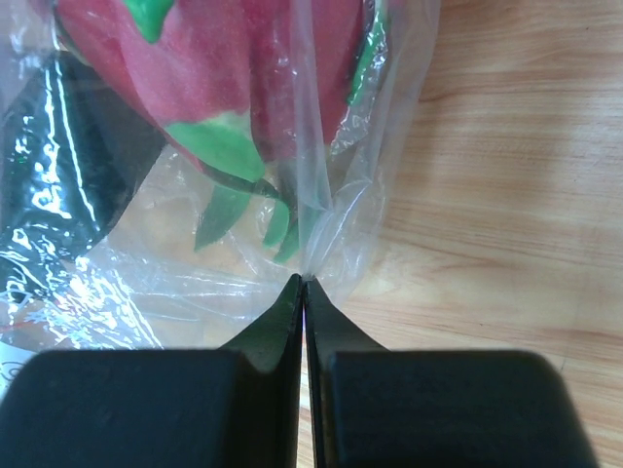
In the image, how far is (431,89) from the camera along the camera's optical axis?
13.2cm

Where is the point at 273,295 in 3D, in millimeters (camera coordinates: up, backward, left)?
(-34, -204, 18)

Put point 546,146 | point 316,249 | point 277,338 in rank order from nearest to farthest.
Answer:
point 277,338, point 546,146, point 316,249

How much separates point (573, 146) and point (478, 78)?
0.122 feet

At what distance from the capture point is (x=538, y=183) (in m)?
0.13

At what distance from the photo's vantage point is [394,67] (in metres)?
0.13

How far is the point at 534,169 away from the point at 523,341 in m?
0.07

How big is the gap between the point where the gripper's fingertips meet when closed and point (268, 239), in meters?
0.04

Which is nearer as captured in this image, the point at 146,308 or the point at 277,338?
the point at 277,338

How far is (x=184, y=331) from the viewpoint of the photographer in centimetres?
24.6

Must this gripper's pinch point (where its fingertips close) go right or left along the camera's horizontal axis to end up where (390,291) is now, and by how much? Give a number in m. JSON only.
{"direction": "right", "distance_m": 0.039}

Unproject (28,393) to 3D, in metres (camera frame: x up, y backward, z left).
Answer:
(-0.014, -0.031, 0.024)

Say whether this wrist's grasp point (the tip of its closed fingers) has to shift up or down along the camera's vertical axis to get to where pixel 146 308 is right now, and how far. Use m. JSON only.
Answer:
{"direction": "down", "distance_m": 0.028}

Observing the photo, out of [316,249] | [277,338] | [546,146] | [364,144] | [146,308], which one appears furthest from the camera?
[146,308]

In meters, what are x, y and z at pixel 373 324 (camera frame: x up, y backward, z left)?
(-0.044, -0.182, -0.032)

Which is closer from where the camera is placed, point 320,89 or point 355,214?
point 320,89

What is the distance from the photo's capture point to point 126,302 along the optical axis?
9.43 inches

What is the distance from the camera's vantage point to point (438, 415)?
0.03 m

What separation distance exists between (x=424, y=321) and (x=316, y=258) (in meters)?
0.06

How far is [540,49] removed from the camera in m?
0.11

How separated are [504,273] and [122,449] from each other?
14.6 cm

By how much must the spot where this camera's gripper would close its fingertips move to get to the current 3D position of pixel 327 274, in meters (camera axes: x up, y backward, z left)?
(0.001, -0.028, -0.011)

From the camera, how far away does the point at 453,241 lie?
0.15 meters

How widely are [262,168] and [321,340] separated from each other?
0.321 ft

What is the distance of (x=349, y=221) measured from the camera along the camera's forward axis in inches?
6.46

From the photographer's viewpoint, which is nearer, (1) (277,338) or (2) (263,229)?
(1) (277,338)

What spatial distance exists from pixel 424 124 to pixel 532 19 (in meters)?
0.04
